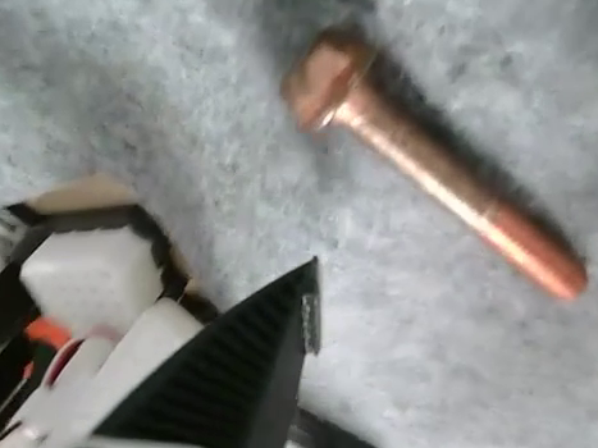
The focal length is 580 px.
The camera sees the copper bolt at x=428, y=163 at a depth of 4 inches.
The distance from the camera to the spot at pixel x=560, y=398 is 6 inches.
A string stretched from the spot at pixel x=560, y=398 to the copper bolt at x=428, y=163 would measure 3 inches.
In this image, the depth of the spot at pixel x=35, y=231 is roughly 9 inches.
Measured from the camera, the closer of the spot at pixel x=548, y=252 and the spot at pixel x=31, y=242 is the spot at pixel x=548, y=252.
